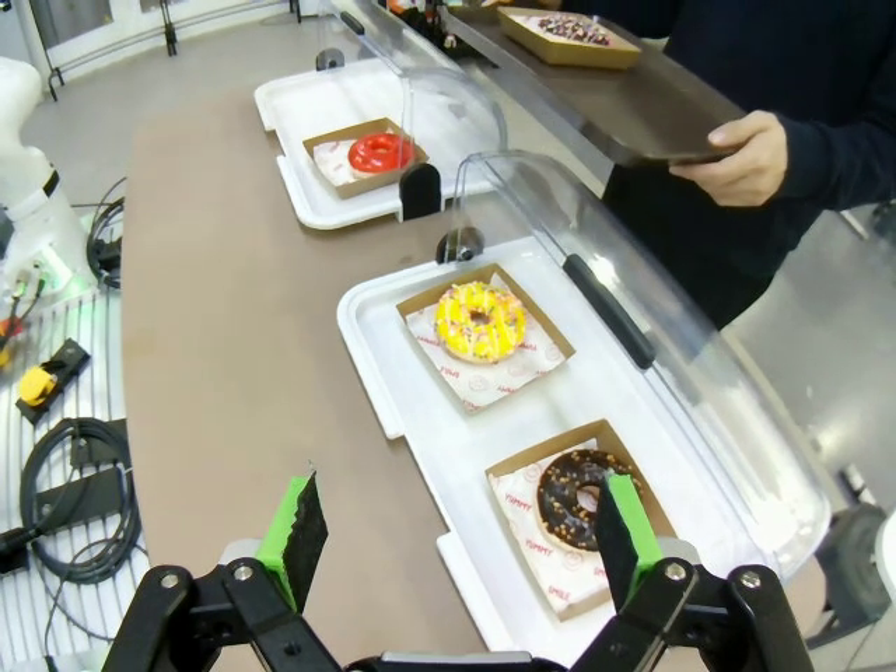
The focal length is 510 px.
To grasp the yellow donut near (480, 318), the gripper must open about 9 centimetres.
